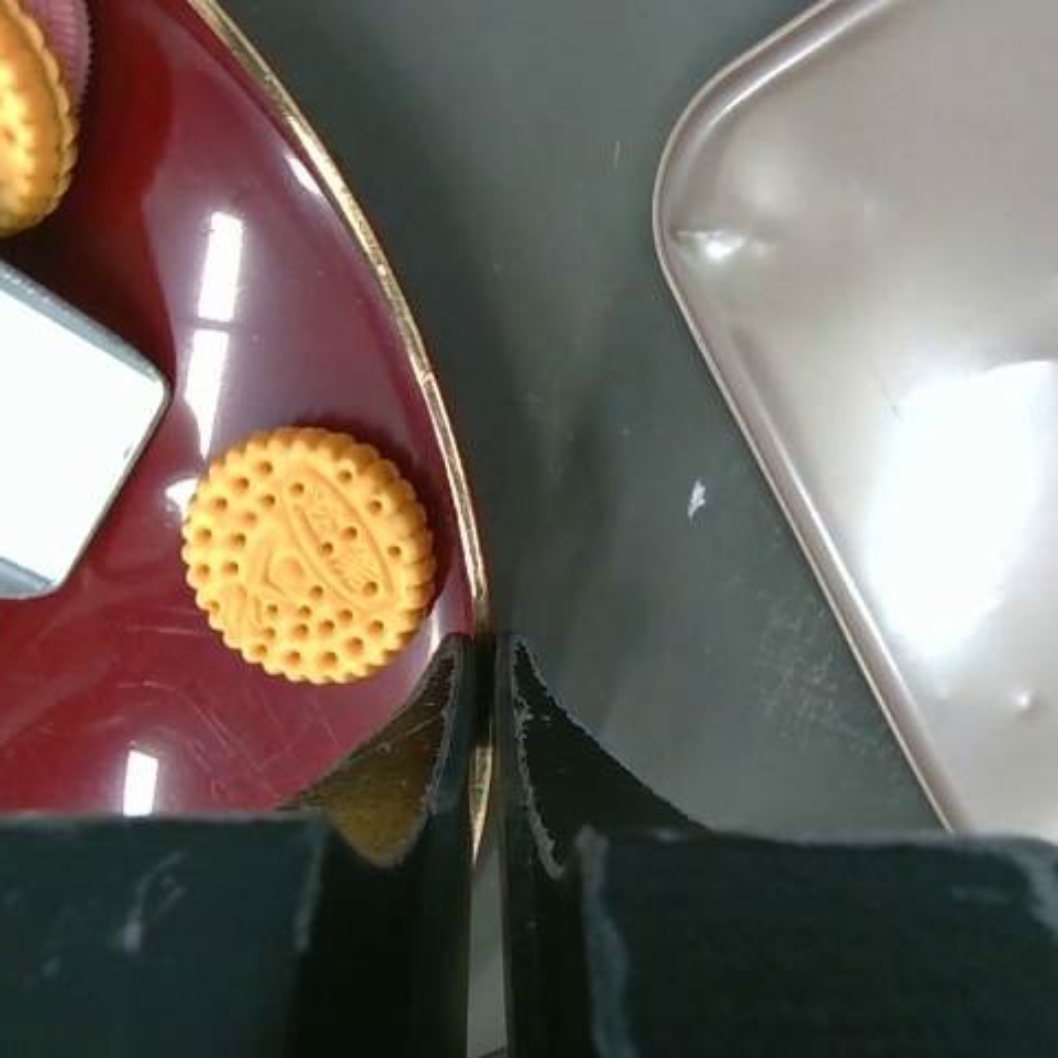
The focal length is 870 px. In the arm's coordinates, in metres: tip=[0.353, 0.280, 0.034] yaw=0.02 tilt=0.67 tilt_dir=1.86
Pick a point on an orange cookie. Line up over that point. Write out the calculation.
Orange cookie: pixel (307, 541)
Spot straight below the gripper: (509, 620)
Error right in the picture ≈ -0.029 m
Error up in the picture ≈ 0.021 m
Picture right, in the arm's axes = (cos(yaw), sin(yaw)) = (cos(0.02), sin(0.02)) = (1.000, 0.020)
Picture up, in the arm's axes = (-sin(yaw), cos(yaw)) = (-0.020, 1.000)
Move = error right × picture right + error up × picture up = -0.029 × (1.000, 0.020) + 0.021 × (-0.020, 1.000) = (-0.029, 0.020) m
Goal = tip + move = (0.353, 0.280) + (-0.029, 0.020) = (0.324, 0.300) m
Distance to move = √((-0.029)² + 0.020²) = 0.035 m
Lined up already (within 0.02 m)? 0.035 ≥ 0.02, so no
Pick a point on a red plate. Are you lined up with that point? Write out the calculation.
Red plate: pixel (210, 232)
Spot straight below the gripper: (509, 620)
Error right in the picture ≈ -0.045 m
Error up in the picture ≈ 0.069 m
Picture right, in the arm's axes = (cos(yaw), sin(yaw)) = (cos(0.02), sin(0.02)) = (1.000, 0.020)
Picture up, in the arm's axes = (-sin(yaw), cos(yaw)) = (-0.020, 1.000)
Move = error right × picture right + error up × picture up = -0.045 × (1.000, 0.020) + 0.069 × (-0.020, 1.000) = (-0.046, 0.068) m
Goal = tip + move = (0.353, 0.280) + (-0.046, 0.068) = (0.307, 0.348) m
Distance to move = √((-0.046)² + 0.068²) = 0.082 m
Lined up (within 0.02 m)? 0.082 ≥ 0.02, so no
